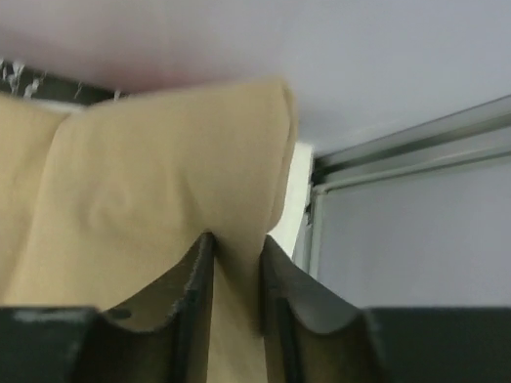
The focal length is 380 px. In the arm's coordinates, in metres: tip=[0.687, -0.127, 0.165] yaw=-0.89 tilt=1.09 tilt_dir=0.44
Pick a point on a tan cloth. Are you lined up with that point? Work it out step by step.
Tan cloth: pixel (52, 208)
Where the gripper would land, going straight down: (234, 242)
Offset right in the image ≈ -0.066 m
Offset up in the image ≈ 0.016 m
Image right, in the arm's axes = (cos(yaw), sin(yaw)) = (cos(-0.89), sin(-0.89)) = (0.629, -0.777)
Image up, in the arm's axes = (-sin(yaw), cos(yaw)) = (0.777, 0.629)
Move = offset right × image right + offset up × image up = -0.066 × (0.629, -0.777) + 0.016 × (0.777, 0.629) = (-0.029, 0.061) m
New position = tip + move = (0.687, -0.127) + (-0.029, 0.061) = (0.658, -0.066) m
Length of the move = √((-0.029)² + 0.061²) = 0.068 m
Lined up (within 0.02 m)? 0.068 ≥ 0.02, so no
